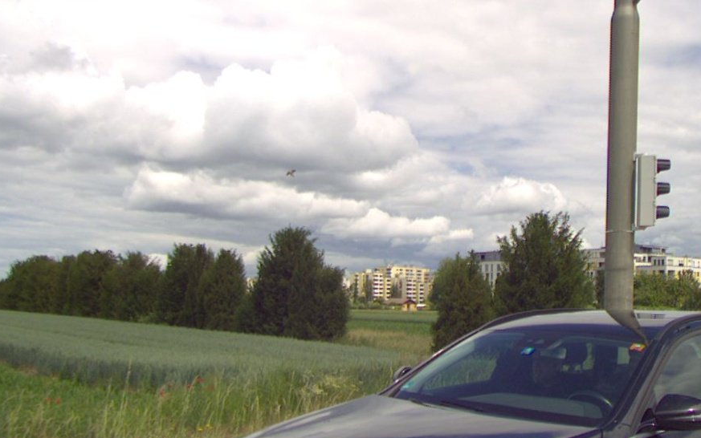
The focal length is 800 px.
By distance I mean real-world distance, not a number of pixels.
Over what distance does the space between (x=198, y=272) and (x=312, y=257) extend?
497 inches

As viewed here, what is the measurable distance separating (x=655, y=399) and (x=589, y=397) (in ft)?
1.40

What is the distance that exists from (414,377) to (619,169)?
6.44 metres

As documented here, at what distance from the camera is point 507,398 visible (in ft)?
16.6

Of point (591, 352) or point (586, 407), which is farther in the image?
point (591, 352)

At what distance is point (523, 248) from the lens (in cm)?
2617

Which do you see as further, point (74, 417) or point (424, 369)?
point (74, 417)

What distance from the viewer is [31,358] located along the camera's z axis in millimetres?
27961

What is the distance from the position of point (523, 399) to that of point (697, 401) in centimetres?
112

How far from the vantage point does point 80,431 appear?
12.3 meters

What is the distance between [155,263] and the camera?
180ft

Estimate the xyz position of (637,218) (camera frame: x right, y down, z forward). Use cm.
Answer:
(362, 0, 997)

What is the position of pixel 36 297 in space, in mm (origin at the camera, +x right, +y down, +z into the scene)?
(-29034, 7048, 74328)

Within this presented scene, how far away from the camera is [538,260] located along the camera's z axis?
25.6 meters

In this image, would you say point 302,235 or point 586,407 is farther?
point 302,235

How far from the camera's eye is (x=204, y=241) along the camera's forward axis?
160 feet

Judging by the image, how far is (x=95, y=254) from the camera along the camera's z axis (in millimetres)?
63361

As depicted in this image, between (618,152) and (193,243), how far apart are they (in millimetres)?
42597

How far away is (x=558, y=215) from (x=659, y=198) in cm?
1687

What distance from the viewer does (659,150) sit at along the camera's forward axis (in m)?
9.85

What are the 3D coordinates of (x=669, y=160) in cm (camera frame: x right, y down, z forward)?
(393, -69, 983)

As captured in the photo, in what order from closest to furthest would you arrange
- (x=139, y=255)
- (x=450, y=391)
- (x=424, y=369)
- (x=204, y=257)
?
(x=450, y=391)
(x=424, y=369)
(x=204, y=257)
(x=139, y=255)

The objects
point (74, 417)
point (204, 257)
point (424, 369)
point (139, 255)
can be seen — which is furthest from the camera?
point (139, 255)
